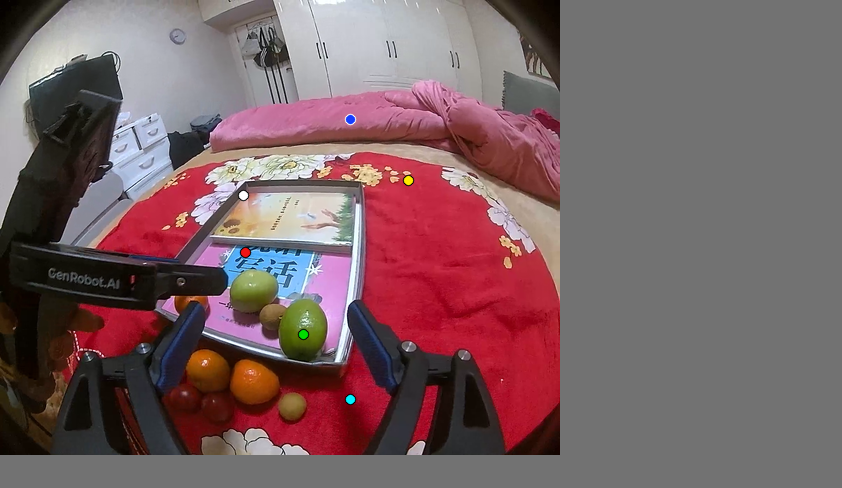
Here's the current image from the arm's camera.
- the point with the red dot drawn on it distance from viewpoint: 29.1 cm
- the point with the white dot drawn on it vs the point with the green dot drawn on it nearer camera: the point with the green dot drawn on it
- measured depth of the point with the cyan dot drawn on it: 13.1 cm
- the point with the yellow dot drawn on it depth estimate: 33.5 cm
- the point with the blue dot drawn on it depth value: 59.3 cm
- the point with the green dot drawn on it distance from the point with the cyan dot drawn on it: 7.0 cm
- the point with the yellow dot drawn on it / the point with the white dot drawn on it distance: 32.1 cm
